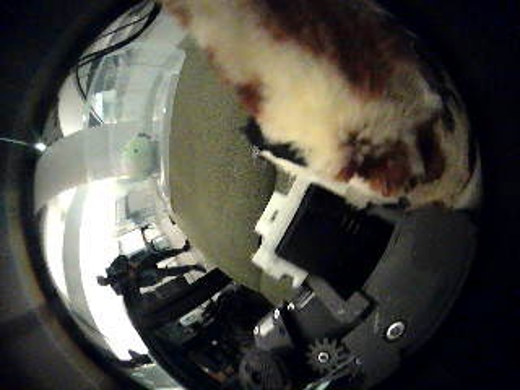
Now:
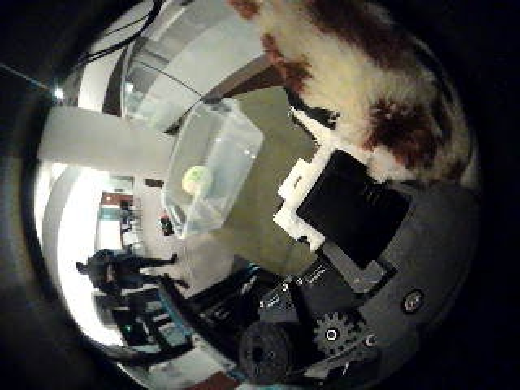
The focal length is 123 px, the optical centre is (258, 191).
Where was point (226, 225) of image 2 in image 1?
[175, 209]
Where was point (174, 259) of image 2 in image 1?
[187, 246]
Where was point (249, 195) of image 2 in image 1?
[177, 153]
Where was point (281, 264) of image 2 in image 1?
[251, 280]
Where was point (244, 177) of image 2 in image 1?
[167, 126]
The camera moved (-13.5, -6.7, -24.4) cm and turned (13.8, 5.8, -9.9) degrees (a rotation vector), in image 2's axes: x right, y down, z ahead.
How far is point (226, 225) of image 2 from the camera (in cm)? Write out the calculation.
In image 1: (175, 209)
Lens distortion: too large to triangulate
Depth by eye ~ 50.2 cm
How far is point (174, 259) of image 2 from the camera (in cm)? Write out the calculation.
In image 1: (187, 246)
Lens distortion: too large to triangulate
Depth by eye ~ 182.4 cm
